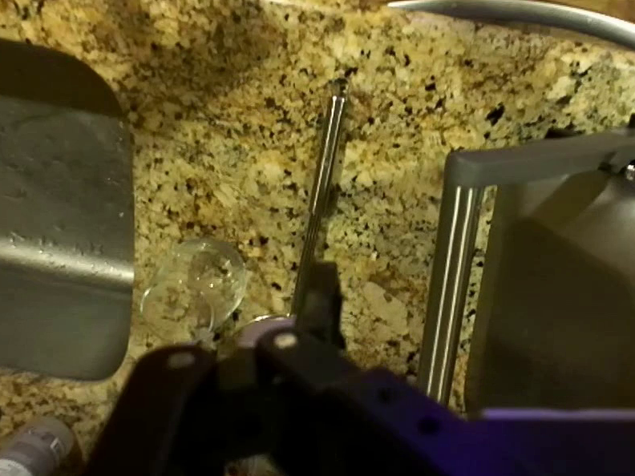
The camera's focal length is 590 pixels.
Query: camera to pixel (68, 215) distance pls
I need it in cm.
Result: ~94.8 cm
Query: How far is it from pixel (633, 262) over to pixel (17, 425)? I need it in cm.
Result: ~76.1 cm
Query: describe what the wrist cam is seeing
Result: A dark gripper is over a speckled brown and tan stone counter with a clear see-through item, a thin metal rod, and metal basin-like surfaces on the left and right.
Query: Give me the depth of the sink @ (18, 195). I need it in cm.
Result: ~95.3 cm
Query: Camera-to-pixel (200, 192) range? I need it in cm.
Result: ~62.3 cm
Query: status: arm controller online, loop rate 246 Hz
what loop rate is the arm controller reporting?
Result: The arm controller is reporting a loop rate of 246 Hz.
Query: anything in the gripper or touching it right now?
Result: Can't tell for sure, the dark gripper overlaps the view of a round-rimmed object and the lower end of a metal rod.
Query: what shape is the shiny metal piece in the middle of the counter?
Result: long, thin and straight
